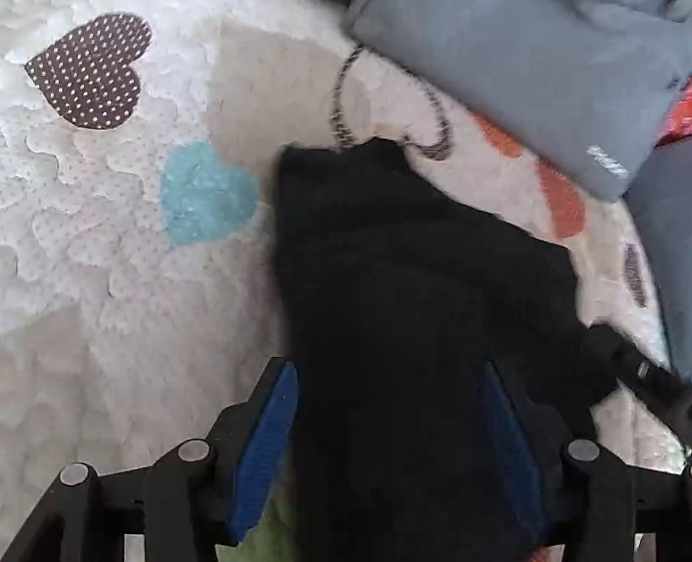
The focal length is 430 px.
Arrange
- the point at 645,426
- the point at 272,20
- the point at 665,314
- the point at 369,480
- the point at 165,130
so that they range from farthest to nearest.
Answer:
the point at 665,314, the point at 645,426, the point at 272,20, the point at 165,130, the point at 369,480

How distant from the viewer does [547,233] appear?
34.2cm

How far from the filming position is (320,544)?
0.145 meters

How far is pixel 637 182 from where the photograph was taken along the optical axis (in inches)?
18.96

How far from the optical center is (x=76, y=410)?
13.9 cm

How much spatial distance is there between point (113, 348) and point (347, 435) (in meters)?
0.101

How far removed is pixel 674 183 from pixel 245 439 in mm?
619

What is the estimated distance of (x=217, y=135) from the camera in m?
0.210

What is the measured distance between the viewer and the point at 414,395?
167 millimetres

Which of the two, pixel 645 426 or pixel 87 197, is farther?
pixel 645 426

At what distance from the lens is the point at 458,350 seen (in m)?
0.178

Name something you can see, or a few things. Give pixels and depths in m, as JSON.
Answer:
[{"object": "folded black pants", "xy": [421, 343], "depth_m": 0.174}]

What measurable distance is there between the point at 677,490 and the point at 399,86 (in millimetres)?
303

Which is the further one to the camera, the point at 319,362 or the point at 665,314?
the point at 665,314

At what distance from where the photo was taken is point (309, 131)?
24.1 cm

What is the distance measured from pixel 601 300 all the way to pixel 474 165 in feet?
0.636

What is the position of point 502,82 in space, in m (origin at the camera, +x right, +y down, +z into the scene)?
(0.130, -0.168, 0.317)

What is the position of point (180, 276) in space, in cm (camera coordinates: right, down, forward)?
(-7.4, -0.1, 18.0)
